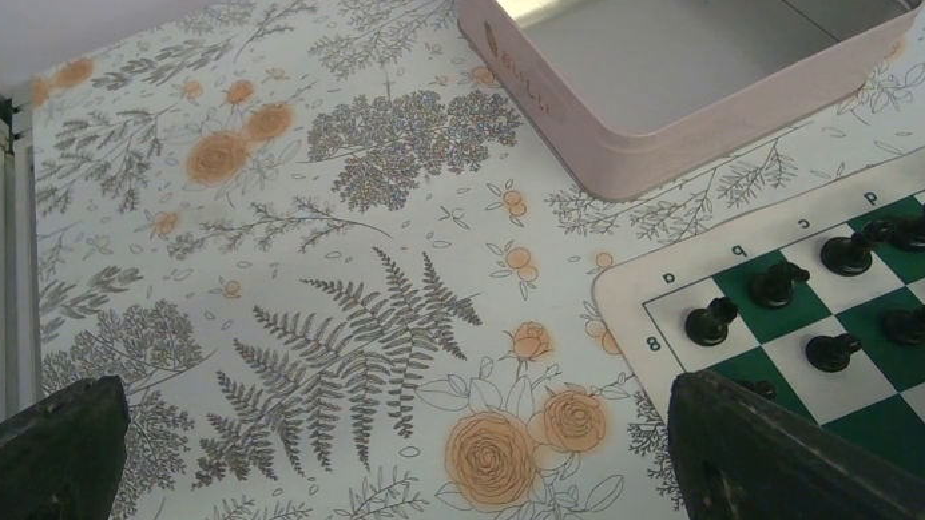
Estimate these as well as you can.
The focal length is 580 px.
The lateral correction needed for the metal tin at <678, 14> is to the right.
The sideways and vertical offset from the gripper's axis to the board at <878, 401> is 0.21 m right and 0.11 m down.
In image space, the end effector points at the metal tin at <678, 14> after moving up.
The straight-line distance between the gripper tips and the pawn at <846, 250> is 0.28 m.
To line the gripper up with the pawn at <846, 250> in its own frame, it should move 0.21 m right and 0.06 m down.
